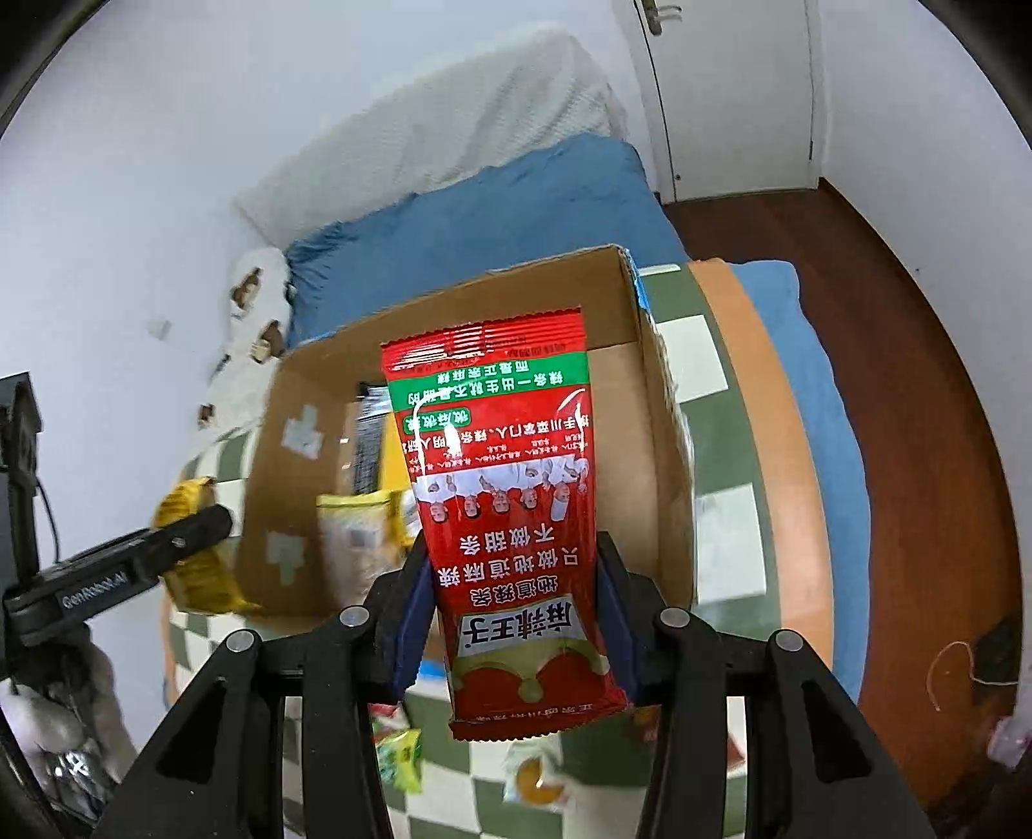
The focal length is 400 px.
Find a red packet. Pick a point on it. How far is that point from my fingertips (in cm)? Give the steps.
Where the fingertips would meet: pixel (517, 548), depth ≈ 12.9 cm
Red packet: pixel (492, 403), depth ≈ 9.8 cm
Forward = object depth - fingertip depth = 9.8 - 12.9 = -3.1 cm
Right of the fingertips ≈ -0.6 cm
Down from the fingertips ≈ -4.5 cm
Straight-line distance = √(forward² + right² + down²) = √((-3.1)² + (-0.6)² + (-4.5)²) = 5.5 cm
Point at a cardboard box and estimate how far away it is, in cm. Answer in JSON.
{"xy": [643, 450], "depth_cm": 28.4}
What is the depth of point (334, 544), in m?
0.298
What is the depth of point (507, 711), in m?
0.101
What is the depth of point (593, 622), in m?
0.105
